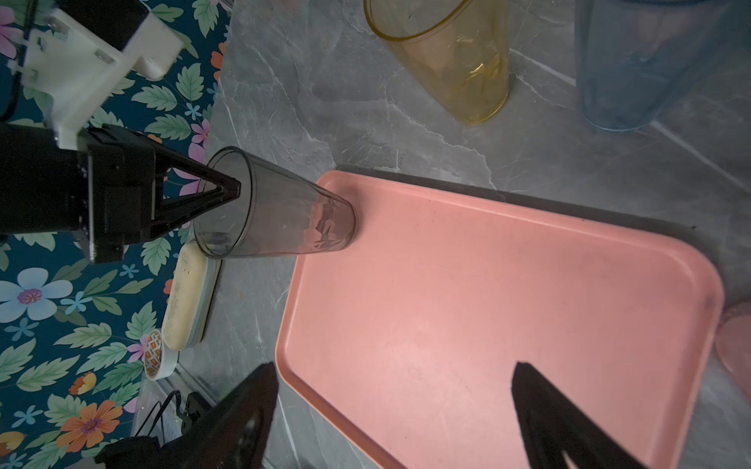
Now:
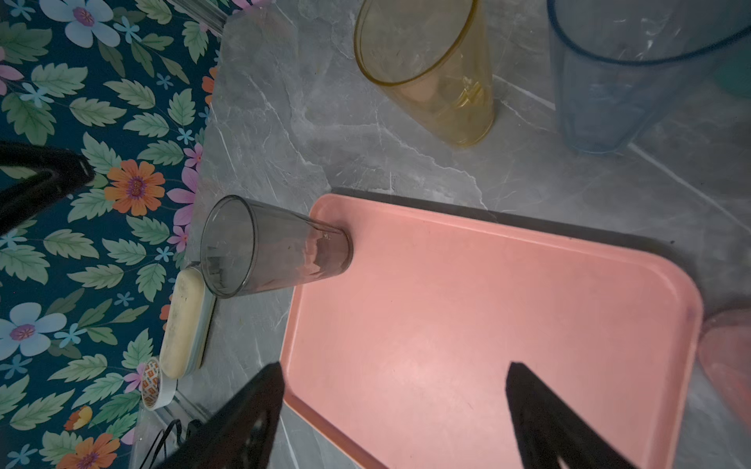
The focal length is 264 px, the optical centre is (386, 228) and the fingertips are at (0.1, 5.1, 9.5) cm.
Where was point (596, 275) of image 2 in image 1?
[608, 259]
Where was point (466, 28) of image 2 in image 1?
out of view
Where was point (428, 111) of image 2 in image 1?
[440, 80]
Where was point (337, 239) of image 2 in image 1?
[342, 209]
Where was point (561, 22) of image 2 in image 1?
out of view
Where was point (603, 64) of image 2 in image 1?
[638, 7]
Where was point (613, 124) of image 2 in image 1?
[637, 95]
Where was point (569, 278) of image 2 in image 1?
[579, 262]
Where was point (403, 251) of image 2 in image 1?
[406, 229]
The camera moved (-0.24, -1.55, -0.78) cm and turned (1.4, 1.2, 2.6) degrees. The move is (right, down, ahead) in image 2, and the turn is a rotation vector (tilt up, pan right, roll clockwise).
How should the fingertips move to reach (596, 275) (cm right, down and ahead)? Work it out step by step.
Same point in image 1: (608, 259)
Lens distortion: small, but non-square pixels can throw off triangulation
Depth ≈ 21.2 cm
Right of the camera ≈ 16.8 cm
Down from the camera ≈ 3.5 cm
Offset = (right, down, depth) − fingertips = (16.8, 3.5, 21.2) − (0.1, 5.1, 9.5) = (16.7, -1.6, 11.7) cm
Between the fingers? no
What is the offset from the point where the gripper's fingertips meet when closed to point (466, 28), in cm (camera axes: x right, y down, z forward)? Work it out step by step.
Same point in image 1: out of view, so can't triangulate
Depth ≈ 14.1 cm
Right of the camera ≈ 4.2 cm
Down from the camera ≈ -10.0 cm
Offset = (right, down, depth) − fingertips = (4.2, -10.0, 14.1) − (0.1, 5.1, 9.5) = (4.1, -15.1, 4.6) cm
Between the fingers? no
